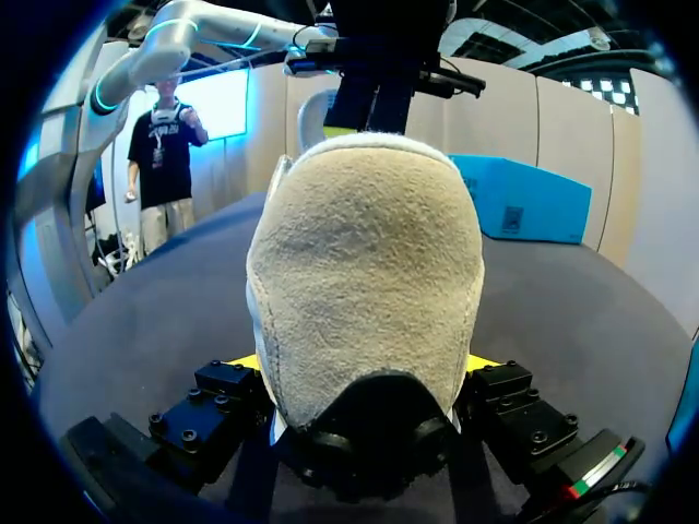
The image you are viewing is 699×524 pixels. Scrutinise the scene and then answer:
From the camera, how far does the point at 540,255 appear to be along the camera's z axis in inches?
11.60

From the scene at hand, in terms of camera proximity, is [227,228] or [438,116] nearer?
[227,228]

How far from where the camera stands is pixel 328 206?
0.184 ft

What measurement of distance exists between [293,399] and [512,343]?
0.160m

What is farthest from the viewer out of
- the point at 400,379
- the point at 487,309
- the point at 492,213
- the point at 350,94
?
the point at 492,213

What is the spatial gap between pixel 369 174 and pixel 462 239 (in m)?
0.032

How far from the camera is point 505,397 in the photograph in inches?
2.35

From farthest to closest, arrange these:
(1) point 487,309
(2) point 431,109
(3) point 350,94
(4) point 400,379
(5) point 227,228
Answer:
1. (2) point 431,109
2. (5) point 227,228
3. (1) point 487,309
4. (3) point 350,94
5. (4) point 400,379

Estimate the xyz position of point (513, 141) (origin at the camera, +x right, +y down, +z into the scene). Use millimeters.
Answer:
(1211, -1035, 1368)

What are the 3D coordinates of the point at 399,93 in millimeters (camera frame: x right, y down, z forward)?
(20, -105, 107)

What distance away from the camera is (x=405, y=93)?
10.7cm

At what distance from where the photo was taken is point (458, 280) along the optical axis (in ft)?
0.206

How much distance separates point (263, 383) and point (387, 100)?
0.160 metres

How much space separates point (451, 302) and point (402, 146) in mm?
46

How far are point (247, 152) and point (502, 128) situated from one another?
2.157 m

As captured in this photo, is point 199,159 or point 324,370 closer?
point 324,370

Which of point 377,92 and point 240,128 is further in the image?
point 240,128

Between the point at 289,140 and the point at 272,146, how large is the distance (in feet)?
0.557

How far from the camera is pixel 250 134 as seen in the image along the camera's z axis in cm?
156.8

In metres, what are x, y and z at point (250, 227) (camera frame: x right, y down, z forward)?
(-0.219, -0.079, 0.399)

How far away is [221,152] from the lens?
5.084 ft

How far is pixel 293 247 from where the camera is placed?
0.059 meters

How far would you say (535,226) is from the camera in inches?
13.46
